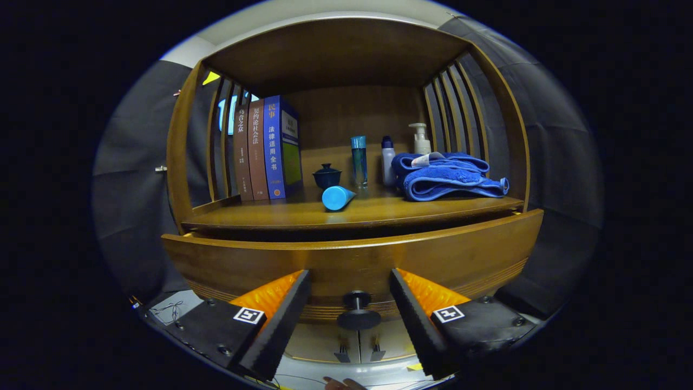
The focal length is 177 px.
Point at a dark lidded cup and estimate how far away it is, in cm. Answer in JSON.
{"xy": [327, 176], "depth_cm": 39.3}
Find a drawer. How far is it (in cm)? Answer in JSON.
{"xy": [352, 260], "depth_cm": 13.0}
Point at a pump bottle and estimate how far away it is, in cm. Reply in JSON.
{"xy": [421, 139], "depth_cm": 41.1}
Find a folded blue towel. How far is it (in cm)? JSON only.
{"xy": [447, 176], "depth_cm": 21.6}
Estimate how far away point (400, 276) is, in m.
0.12
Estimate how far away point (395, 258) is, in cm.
13.0
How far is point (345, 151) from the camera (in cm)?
49.3
